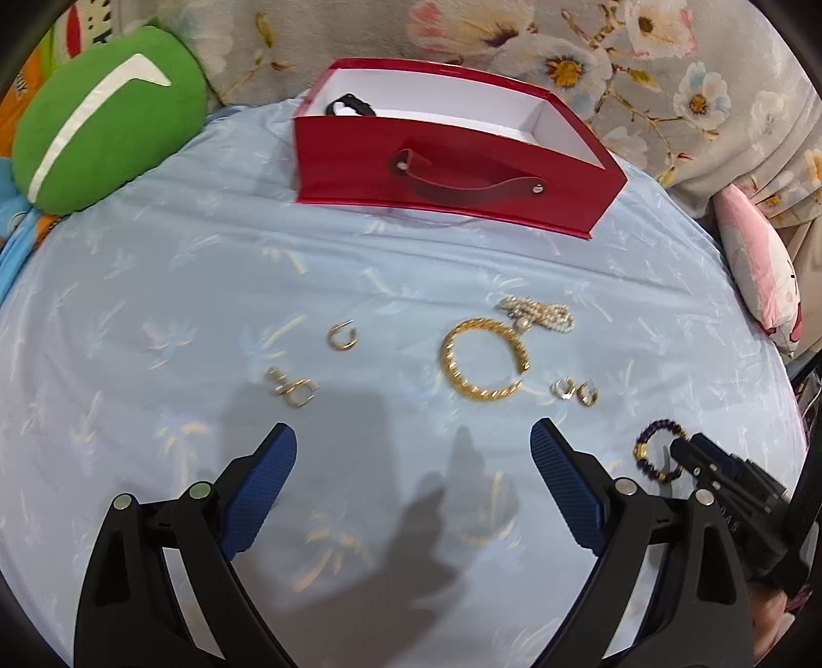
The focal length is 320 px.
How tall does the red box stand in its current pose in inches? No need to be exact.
4 inches.

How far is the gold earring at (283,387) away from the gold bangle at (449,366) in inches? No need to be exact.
4 inches.

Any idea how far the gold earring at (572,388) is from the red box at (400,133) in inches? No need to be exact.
9 inches.

